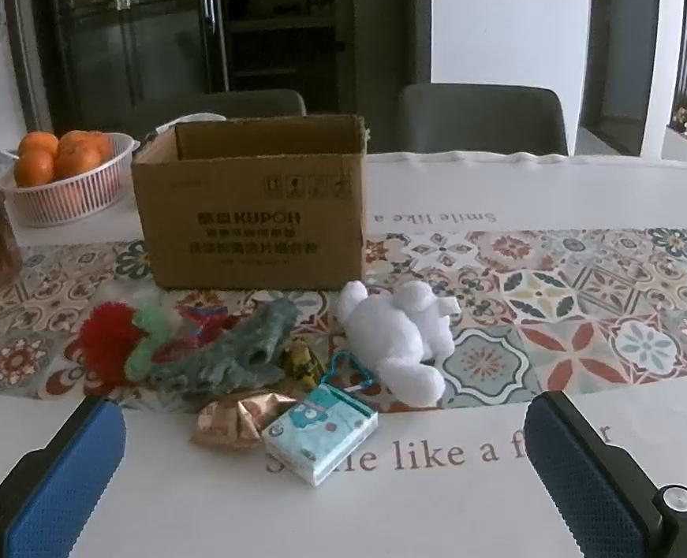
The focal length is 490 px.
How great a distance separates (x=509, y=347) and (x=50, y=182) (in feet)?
2.197

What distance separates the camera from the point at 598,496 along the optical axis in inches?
2.97

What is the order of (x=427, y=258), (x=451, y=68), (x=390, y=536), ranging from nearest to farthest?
(x=390, y=536)
(x=427, y=258)
(x=451, y=68)

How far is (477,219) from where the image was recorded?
65.1 centimetres

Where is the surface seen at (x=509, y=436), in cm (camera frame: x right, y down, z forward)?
(13.1, 12.4, 35.4)

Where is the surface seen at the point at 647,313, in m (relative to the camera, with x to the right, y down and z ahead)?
(0.339, 0.042, 0.464)

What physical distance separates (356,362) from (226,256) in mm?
180

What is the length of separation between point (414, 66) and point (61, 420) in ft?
5.073

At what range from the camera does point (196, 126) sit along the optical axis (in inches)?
21.89

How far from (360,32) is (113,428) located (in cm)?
184.7

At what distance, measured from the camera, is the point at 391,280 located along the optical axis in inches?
20.97

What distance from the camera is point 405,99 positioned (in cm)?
89.2

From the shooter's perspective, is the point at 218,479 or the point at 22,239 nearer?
the point at 218,479

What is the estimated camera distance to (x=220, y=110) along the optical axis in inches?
33.87

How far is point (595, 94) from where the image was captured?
3.222 m

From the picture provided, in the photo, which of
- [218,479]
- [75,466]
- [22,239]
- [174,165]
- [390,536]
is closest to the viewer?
[75,466]

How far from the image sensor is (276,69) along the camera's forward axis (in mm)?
1746

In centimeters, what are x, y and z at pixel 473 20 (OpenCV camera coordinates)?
(45.0, -86.8, 143.6)

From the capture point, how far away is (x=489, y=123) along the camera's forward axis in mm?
906

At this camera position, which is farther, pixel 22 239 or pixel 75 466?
pixel 22 239

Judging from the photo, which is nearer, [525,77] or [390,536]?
[390,536]

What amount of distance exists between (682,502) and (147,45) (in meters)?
1.916

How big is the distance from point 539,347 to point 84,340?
16.44 inches
